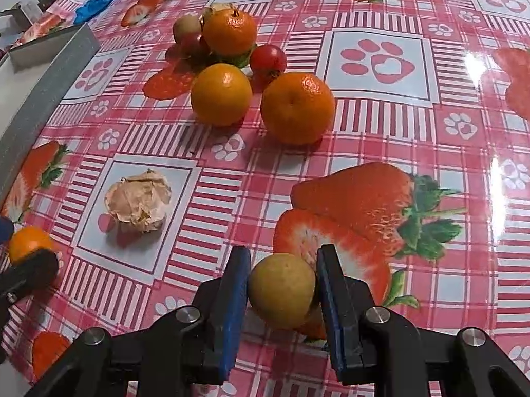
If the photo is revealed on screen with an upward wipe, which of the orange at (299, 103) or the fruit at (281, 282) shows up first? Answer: The fruit.
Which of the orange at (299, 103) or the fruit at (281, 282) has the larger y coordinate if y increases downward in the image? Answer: The fruit.
